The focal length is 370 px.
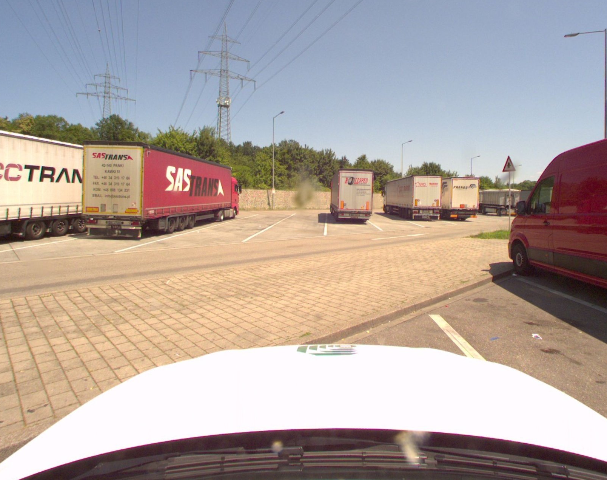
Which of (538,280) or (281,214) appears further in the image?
(281,214)

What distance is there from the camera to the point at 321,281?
22.4 feet

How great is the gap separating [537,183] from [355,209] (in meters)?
19.3

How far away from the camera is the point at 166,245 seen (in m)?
14.4

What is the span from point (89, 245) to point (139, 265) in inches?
237

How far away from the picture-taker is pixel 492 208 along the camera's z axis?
46.6 meters

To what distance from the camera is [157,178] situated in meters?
16.6

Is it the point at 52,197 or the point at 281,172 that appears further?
the point at 281,172

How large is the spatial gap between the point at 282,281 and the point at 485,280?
399 cm

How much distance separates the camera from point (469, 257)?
9.73 metres

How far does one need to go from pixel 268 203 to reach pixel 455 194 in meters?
24.7

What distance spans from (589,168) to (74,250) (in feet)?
47.9

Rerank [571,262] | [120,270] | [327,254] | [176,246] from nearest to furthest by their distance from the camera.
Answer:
[571,262], [120,270], [327,254], [176,246]

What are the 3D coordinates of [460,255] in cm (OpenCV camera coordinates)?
(437, 42, 1000)

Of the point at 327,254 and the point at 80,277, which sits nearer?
the point at 80,277

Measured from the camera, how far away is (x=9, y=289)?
23.0 feet

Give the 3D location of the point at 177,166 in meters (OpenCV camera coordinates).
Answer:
(-6.28, -3.69, 18.44)

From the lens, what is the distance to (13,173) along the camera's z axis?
13885mm

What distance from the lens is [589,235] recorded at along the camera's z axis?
544 centimetres

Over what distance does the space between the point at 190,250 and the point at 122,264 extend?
122 inches

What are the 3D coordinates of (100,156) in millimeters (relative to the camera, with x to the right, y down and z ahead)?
(-8276, -3417, 15234)

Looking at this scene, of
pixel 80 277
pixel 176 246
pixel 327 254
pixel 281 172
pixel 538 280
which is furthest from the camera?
pixel 281 172

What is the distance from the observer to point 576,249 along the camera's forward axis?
580 centimetres
